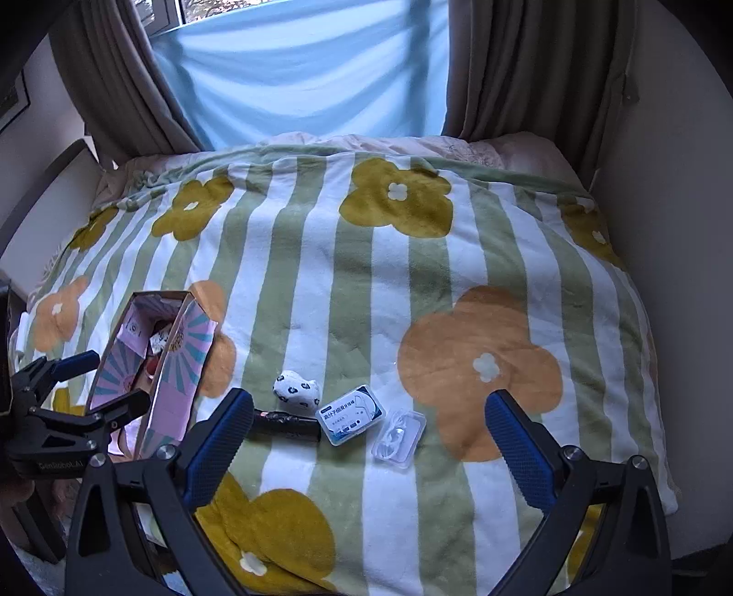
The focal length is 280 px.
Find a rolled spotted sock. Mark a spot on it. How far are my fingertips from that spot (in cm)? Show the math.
Where the fingertips would meet: at (368, 388), depth ≈ 12.9 cm
Rolled spotted sock: at (297, 391), depth ≈ 38.2 cm
Ahead = object depth - fingertip depth = 38.2 - 12.9 = 25.3 cm
Right of the fingertips ≈ -9.9 cm
Down from the fingertips ≈ 7.9 cm
Straight-line distance = sqrt(ahead^2 + right^2 + down^2) = sqrt(25.3^2 + (-9.9)^2 + 7.9^2) = 28.3 cm
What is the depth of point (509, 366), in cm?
39.3
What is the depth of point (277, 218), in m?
0.552
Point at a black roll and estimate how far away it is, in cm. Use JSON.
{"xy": [287, 424], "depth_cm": 36.6}
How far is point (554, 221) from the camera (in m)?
0.541
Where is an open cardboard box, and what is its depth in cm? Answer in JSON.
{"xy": [181, 367], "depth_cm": 36.0}
